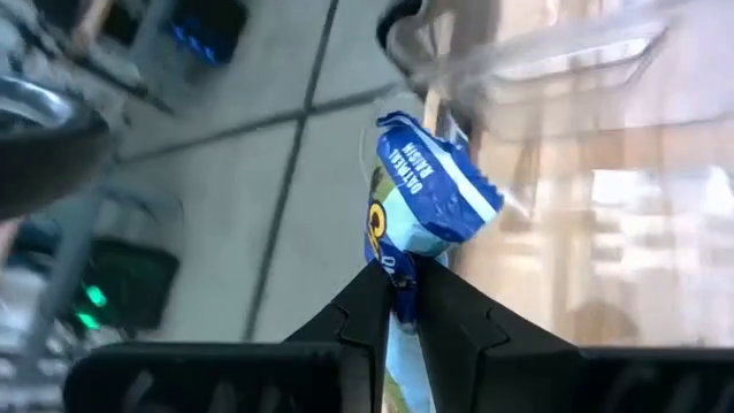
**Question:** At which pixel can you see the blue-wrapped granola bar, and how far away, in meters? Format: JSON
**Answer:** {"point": [427, 194], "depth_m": 0.09}

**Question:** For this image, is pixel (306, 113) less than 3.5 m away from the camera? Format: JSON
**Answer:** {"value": true}

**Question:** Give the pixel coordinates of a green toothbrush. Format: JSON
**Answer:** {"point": null}

